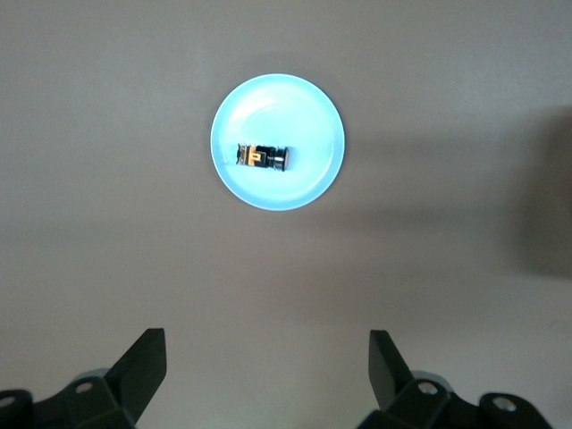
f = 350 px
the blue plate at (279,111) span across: 18 centimetres.
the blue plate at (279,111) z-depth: 48 centimetres.
